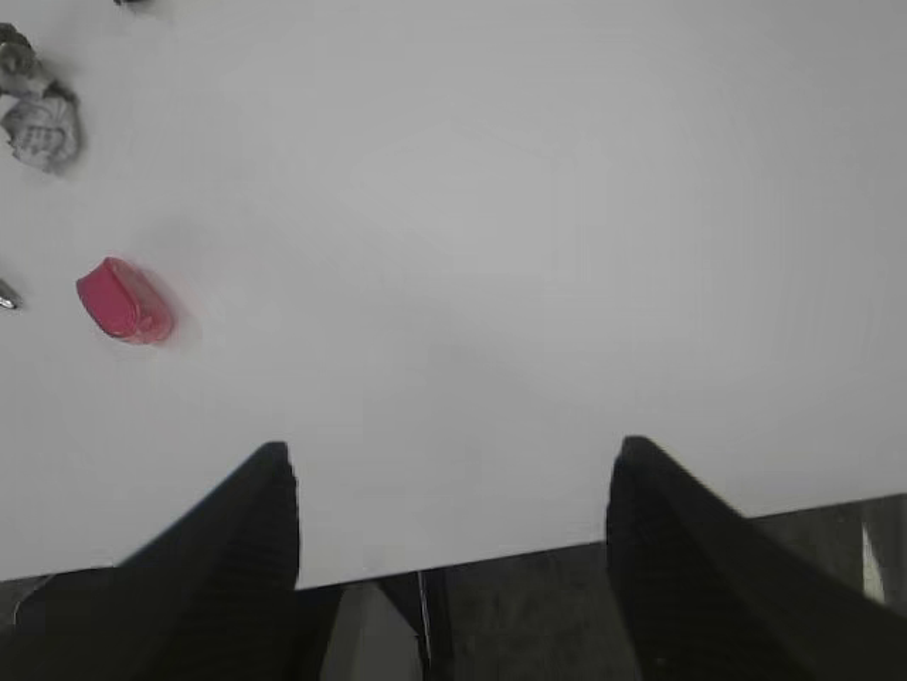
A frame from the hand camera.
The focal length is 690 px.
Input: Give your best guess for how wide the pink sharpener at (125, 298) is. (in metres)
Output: About 0.040 m.
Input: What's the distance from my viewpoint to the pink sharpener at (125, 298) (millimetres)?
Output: 292 mm from the camera.
